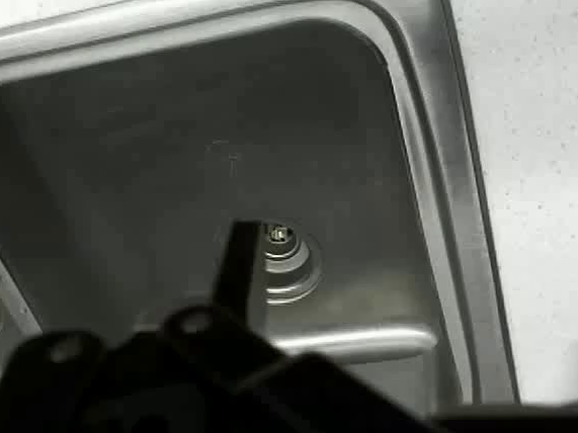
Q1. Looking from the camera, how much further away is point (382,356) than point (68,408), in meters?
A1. 0.688

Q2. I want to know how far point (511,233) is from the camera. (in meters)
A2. 0.558

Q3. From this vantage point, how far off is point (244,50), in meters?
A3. 0.636

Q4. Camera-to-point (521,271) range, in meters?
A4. 0.577

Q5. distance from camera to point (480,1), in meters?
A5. 0.458

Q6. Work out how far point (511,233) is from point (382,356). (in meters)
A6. 0.273

